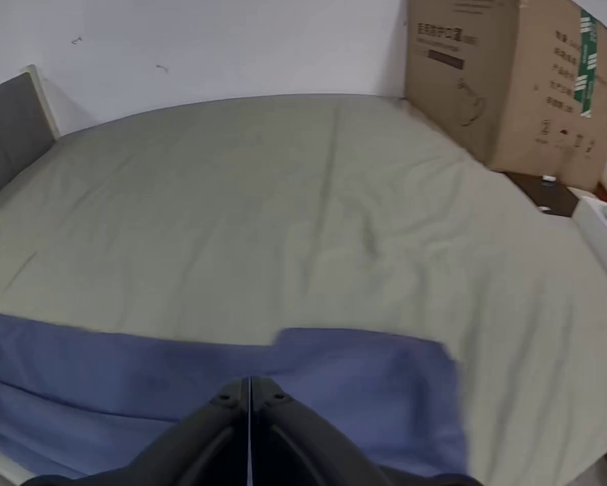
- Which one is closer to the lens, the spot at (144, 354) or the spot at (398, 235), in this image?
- the spot at (144, 354)
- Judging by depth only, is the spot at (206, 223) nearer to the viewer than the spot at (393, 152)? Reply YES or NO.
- YES
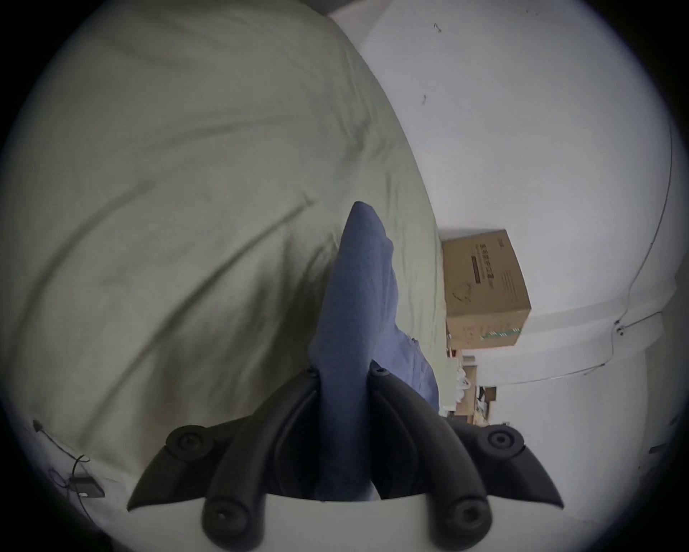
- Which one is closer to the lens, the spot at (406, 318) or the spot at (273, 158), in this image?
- the spot at (273, 158)
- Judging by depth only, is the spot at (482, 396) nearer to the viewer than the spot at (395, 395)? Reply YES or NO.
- NO
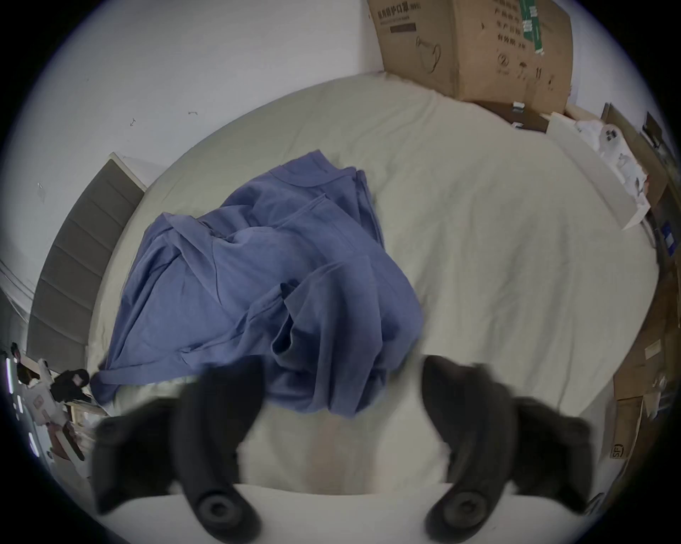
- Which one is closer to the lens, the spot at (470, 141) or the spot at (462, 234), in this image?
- the spot at (462, 234)
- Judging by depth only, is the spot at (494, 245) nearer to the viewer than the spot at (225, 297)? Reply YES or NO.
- YES
